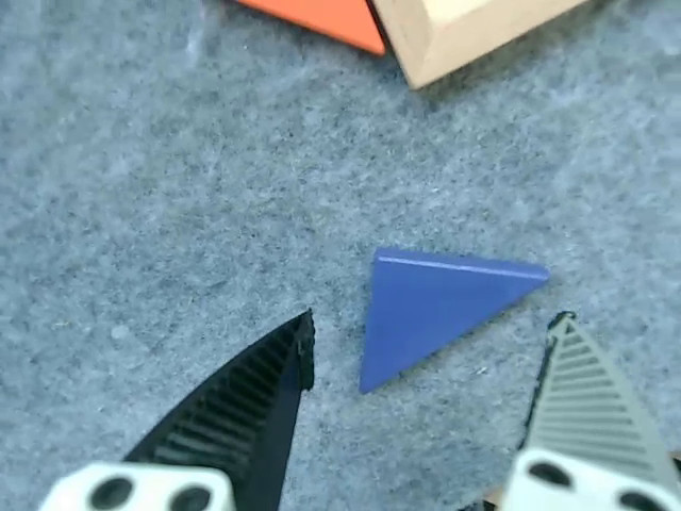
I'd like the distance from the camera to the dark blue triangle seen at (430, 309).
=> 0.134 m
I'd like the distance from the camera to point (88, 396).
=> 0.166 m
I'd like the distance from the camera to point (53, 467).
=> 0.179 m
